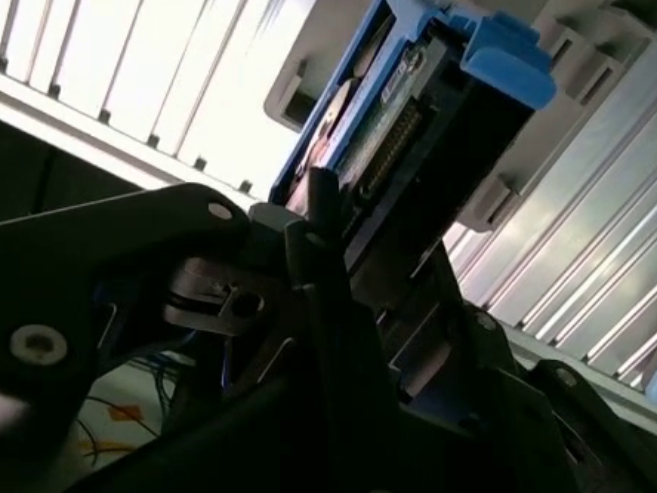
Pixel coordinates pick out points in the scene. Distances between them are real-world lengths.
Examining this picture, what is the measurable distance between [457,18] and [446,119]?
0.033 metres

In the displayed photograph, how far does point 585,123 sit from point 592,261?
124 mm

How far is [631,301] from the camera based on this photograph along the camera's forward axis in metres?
0.519

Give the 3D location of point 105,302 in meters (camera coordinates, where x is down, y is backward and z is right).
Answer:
(0.009, -0.091, -0.035)

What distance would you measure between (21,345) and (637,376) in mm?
607

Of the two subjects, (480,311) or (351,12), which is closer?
(480,311)

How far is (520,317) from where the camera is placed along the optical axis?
53.0 cm

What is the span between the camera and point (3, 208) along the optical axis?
1.394 metres

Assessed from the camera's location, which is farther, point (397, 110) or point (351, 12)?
point (351, 12)

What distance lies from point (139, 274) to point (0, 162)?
144.7cm

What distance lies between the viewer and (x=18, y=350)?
0.068 meters

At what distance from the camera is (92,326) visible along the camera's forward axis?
0.076m

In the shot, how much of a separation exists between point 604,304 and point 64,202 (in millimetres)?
1224

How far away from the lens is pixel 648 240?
0.490 metres

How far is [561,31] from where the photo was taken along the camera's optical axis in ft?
1.279

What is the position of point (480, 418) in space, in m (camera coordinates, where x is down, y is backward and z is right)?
(0.029, -0.096, 0.025)

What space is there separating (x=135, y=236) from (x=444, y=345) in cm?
6.5

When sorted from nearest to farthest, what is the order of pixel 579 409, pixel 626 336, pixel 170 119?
pixel 579 409, pixel 170 119, pixel 626 336

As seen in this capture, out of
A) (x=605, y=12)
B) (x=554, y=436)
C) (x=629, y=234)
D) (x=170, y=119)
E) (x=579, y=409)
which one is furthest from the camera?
(x=629, y=234)

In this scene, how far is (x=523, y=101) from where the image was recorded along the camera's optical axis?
118mm

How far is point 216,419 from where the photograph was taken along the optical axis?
0.076m

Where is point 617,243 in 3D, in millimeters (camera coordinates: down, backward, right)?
(-2, -492, 243)
